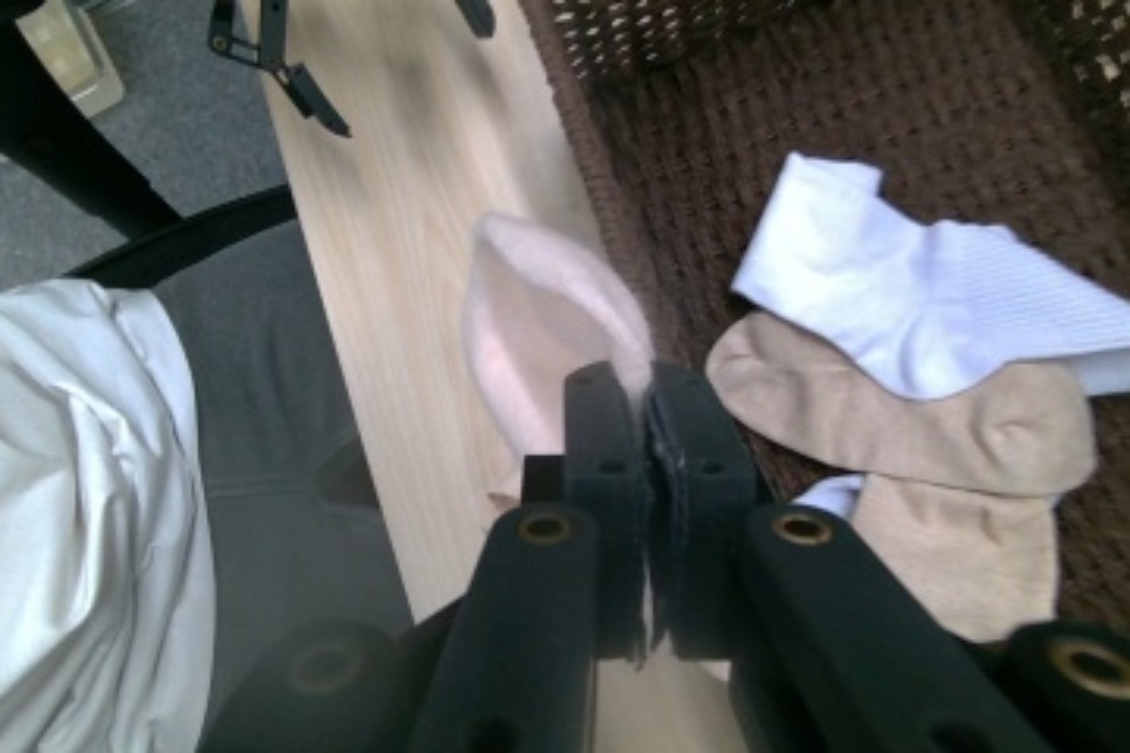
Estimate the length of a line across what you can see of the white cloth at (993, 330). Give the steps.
True size ~ 17.9 cm
Endpoints: (760, 225), (1126, 390)
Apparent size = sqrt((1126 - 760)**2 + (390 - 225)**2) = 401 px
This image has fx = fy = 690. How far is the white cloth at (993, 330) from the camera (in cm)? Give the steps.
Depth = focal length * true size / apparent size = 690 * 17.9 / 401 = 30.8 cm
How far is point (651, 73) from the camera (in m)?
0.37
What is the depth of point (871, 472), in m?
0.31
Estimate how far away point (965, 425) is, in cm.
29.9
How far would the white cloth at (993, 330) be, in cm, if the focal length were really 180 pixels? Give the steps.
Depth = focal length * true size / apparent size = 180 * 17.9 / 401 = 8.0 cm
